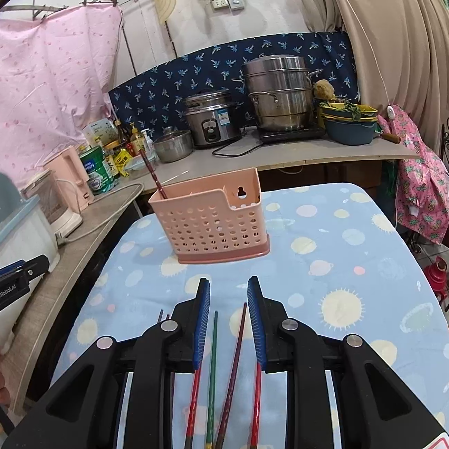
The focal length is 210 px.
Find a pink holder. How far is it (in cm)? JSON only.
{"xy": [210, 219], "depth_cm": 34.8}
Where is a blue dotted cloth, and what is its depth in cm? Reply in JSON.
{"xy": [339, 267], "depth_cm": 31.7}
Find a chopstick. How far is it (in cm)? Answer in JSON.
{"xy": [226, 412], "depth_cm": 18.9}
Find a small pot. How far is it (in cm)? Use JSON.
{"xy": [174, 145], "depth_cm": 87.4}
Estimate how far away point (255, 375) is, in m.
0.224
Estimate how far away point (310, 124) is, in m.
0.780
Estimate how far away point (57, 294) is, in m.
0.334
